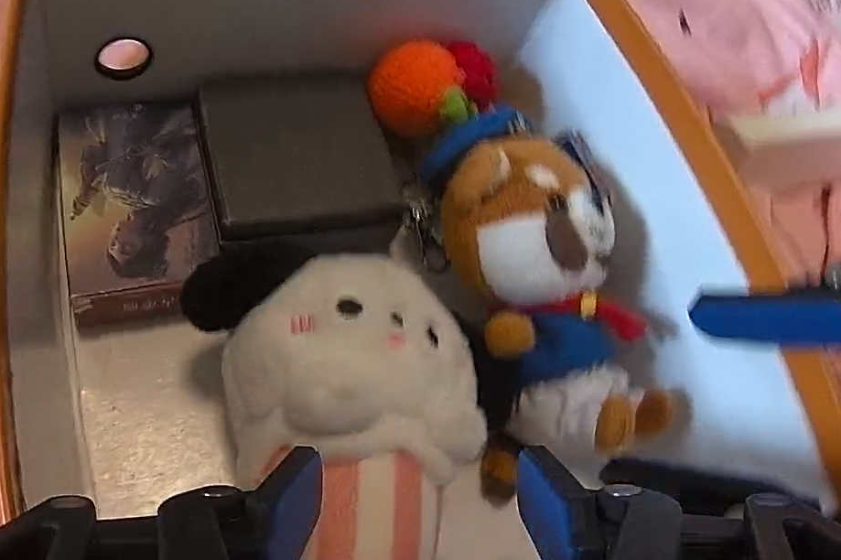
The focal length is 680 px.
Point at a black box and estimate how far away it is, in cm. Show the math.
Location: (297, 156)
Endpoints: (207, 169), (392, 161)
Apparent span = √((392 - 207)² + (169 - 161)²) = 185 px
Actual span ≈ 7.2 cm
Depth = focal length · actual span / apparent span = 680 · 7.2 / 185 = 26.5 cm
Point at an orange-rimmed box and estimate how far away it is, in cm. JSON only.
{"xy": [653, 74], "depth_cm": 23.0}
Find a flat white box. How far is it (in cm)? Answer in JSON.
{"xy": [810, 138], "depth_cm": 33.0}
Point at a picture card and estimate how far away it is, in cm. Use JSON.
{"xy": [134, 220], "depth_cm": 23.3}
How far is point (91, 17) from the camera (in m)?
0.21
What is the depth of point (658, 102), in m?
0.23
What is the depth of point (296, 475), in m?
0.13
